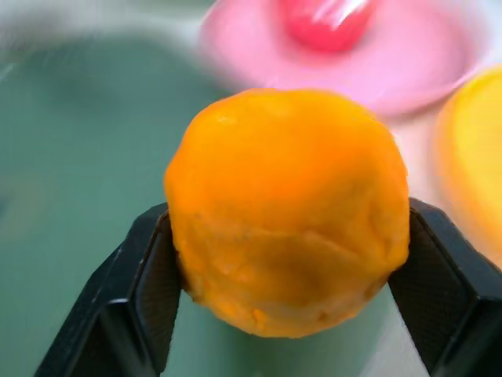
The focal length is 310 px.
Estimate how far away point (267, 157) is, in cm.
6.2
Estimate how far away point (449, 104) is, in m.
0.194
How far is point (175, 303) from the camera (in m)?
0.078
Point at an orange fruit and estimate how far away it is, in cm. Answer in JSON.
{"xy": [286, 186], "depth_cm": 6.0}
